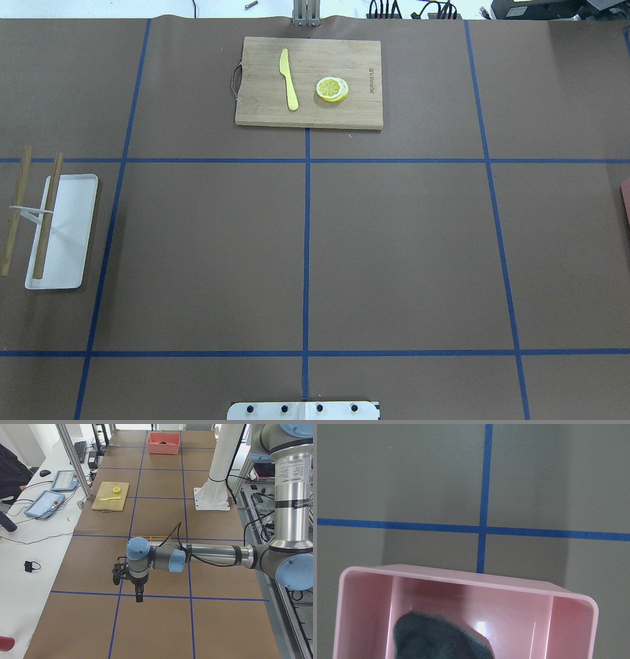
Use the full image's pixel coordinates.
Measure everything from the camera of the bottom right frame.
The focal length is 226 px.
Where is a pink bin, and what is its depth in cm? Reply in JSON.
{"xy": [438, 595], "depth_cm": 31.5}
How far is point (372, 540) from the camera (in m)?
0.33
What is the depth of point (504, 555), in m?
0.31
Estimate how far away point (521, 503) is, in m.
0.31
